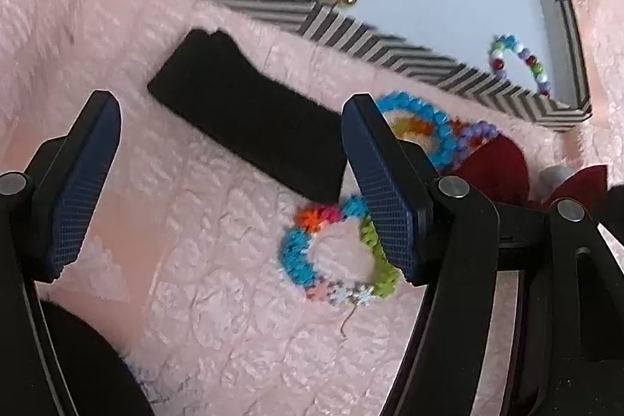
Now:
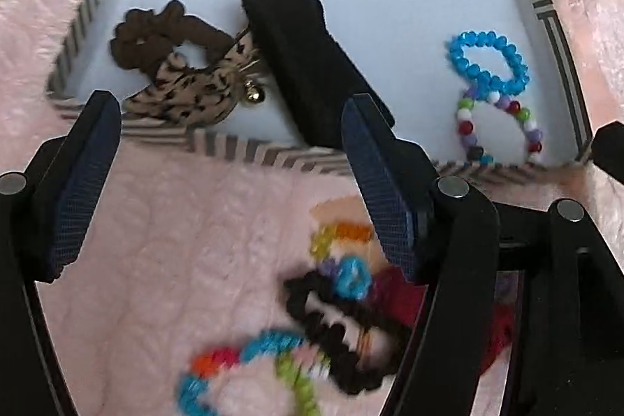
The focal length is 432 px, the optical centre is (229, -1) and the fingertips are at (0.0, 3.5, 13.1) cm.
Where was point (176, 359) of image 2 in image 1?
[282, 215]
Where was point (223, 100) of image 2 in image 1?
out of view
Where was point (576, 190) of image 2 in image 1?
[572, 140]
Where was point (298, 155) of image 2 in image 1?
[391, 45]
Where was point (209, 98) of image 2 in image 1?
out of view
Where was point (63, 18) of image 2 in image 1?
out of view
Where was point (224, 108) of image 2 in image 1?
[332, 0]
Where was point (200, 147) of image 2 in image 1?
[311, 28]
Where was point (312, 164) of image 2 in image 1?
[395, 58]
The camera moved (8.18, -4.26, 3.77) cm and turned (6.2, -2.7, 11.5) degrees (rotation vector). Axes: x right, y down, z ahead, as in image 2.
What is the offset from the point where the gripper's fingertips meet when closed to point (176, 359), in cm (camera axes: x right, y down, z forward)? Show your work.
Match in image 1: (282, 215)
Lens distortion: too large to triangulate
Depth by eye ≈ 14.3 cm
Right of the camera ≈ -2.4 cm
Down from the camera ≈ 16.2 cm
Offset = (right, down, depth) − fingertips = (-2.4, 16.2, 14.3) − (0.0, 3.5, 13.1) = (-2.4, 12.7, 1.2) cm
If I closed now, would that point be between the fingertips? no
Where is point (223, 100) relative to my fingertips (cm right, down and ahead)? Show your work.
Match in image 1: out of view, so can't triangulate
Depth by eye ≈ 22.3 cm
Right of the camera = (x − centre x) × depth / focal length = (223 − 229) × 22.3 / 432 = -0.3 cm
Down from the camera = (y − centre y) × depth / focal length = (100 − (-1)) × 22.3 / 432 = 5.2 cm
Offset = (right, down, depth) − fingertips = (-0.3, 5.2, 22.3) − (0.0, 3.5, 13.1) = (-0.3, 1.7, 9.2) cm
If I closed now, would that point be between the fingertips? no
